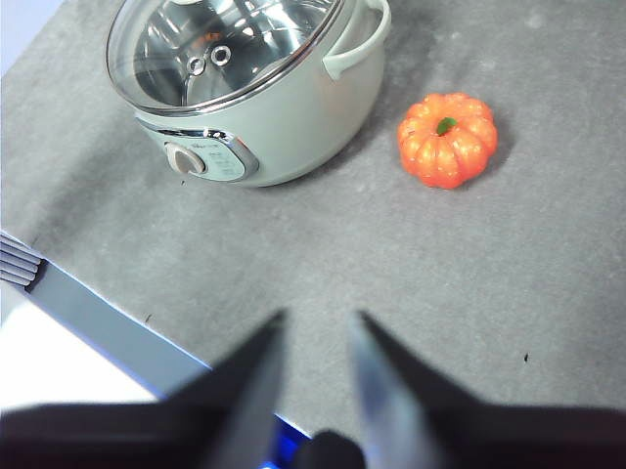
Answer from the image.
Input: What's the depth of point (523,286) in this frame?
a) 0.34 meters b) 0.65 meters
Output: a
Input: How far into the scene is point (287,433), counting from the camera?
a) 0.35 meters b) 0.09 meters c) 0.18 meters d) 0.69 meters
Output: a
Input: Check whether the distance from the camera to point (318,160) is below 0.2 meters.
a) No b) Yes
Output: a
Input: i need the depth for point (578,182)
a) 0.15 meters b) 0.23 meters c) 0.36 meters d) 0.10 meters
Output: c
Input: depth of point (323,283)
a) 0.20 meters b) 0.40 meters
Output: b
